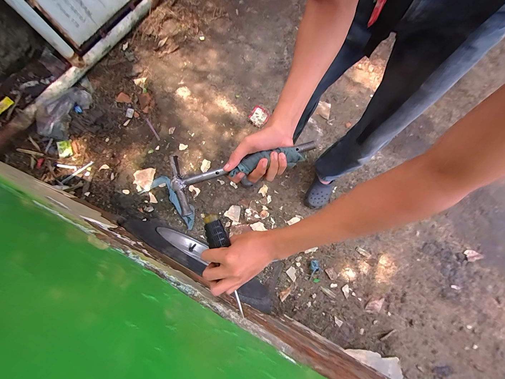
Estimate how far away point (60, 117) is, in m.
1.058
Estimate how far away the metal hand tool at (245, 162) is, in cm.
37.0
